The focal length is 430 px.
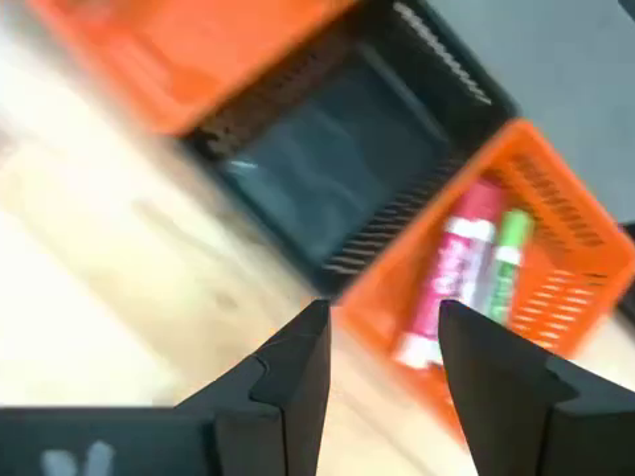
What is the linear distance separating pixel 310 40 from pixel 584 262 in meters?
0.219

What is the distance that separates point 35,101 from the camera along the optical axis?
0.242 metres

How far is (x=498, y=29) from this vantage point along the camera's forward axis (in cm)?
127.2

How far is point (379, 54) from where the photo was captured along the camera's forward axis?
275mm

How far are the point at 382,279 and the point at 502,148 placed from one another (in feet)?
0.350

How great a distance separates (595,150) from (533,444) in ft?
5.056

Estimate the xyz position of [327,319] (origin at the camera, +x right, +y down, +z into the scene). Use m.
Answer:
(0.002, 0.017, 0.092)

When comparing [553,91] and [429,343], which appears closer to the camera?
[429,343]

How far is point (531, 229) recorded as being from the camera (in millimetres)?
280

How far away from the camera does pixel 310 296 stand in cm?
25.9

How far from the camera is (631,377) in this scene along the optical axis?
0.964 feet

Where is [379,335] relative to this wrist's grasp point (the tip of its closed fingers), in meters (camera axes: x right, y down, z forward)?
(0.019, 0.039, 0.146)

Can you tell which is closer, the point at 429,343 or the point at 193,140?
the point at 193,140

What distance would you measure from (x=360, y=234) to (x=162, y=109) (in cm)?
12.8

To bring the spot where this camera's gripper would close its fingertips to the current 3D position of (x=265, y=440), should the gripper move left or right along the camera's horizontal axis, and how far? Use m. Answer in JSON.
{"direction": "left", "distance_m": 0.023}

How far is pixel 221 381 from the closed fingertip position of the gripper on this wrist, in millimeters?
53

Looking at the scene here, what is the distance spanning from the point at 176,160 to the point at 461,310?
0.668 feet

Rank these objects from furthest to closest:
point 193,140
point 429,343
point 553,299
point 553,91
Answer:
point 553,91 > point 553,299 > point 429,343 > point 193,140

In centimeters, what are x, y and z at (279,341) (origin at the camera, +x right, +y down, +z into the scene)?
(-0.7, 1.9, 8.1)

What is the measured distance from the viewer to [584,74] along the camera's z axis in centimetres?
132.4

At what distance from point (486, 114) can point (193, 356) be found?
218mm

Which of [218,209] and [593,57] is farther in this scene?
[593,57]

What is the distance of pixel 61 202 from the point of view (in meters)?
0.239

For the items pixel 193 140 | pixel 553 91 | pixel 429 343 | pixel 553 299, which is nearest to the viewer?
pixel 193 140

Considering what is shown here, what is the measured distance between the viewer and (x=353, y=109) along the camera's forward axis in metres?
0.272

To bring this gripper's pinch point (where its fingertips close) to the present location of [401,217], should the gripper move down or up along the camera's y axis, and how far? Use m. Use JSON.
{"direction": "up", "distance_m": 0.030}

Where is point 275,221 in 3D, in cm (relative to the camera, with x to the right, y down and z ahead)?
(-2.4, -1.0, 25.7)
